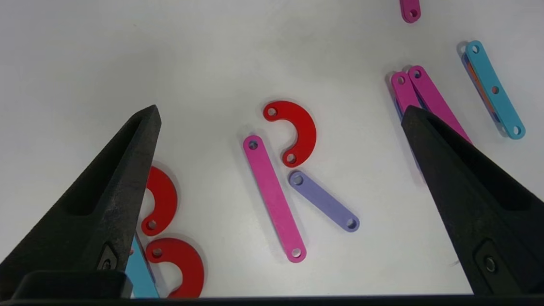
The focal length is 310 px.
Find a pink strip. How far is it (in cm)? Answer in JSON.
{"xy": [268, 183], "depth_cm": 30.5}
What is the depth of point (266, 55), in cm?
32.7
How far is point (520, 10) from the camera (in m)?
0.364
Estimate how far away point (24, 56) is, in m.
0.301
